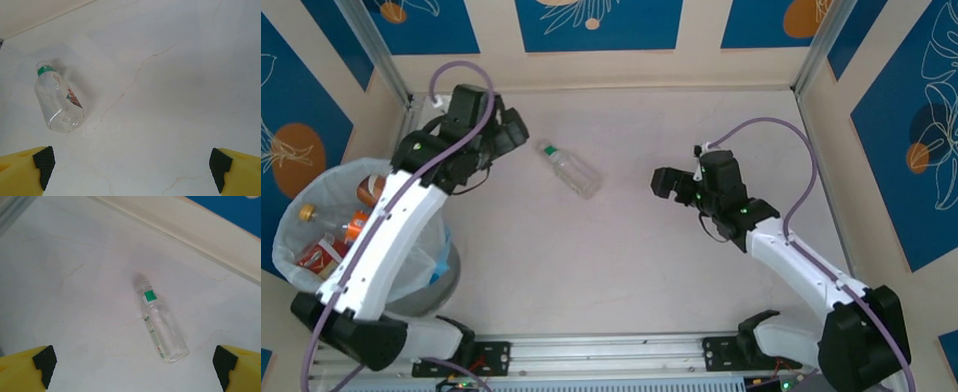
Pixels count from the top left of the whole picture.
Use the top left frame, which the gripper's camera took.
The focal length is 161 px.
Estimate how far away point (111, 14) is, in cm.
40.6
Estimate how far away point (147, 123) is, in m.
0.26
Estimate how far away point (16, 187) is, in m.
0.07
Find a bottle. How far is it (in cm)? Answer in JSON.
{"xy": [58, 99], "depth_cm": 28.8}
